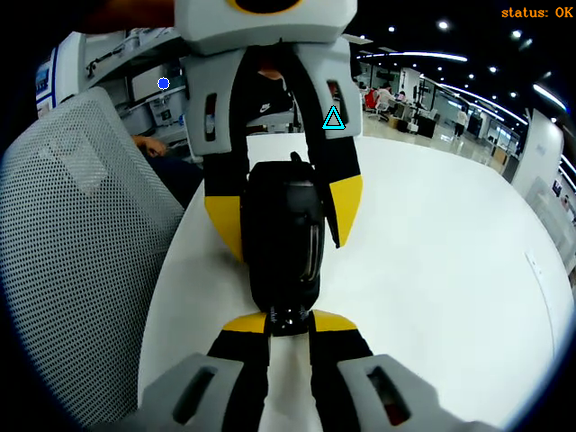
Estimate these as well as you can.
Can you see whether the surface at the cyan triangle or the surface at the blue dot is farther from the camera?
The surface at the blue dot
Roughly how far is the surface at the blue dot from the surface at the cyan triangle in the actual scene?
58.8 inches
